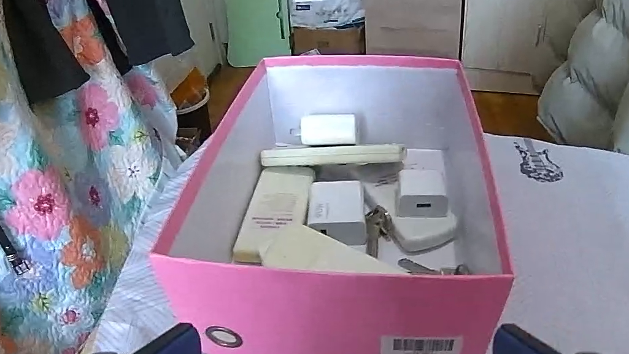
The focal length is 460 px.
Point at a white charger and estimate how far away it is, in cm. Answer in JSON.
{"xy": [337, 214], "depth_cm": 38.8}
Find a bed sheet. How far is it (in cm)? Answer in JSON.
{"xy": [610, 236], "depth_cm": 39.1}
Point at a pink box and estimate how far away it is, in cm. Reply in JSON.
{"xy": [361, 325], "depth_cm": 25.8}
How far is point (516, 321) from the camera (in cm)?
33.0
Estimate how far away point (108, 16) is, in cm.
92.5
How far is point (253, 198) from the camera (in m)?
0.426
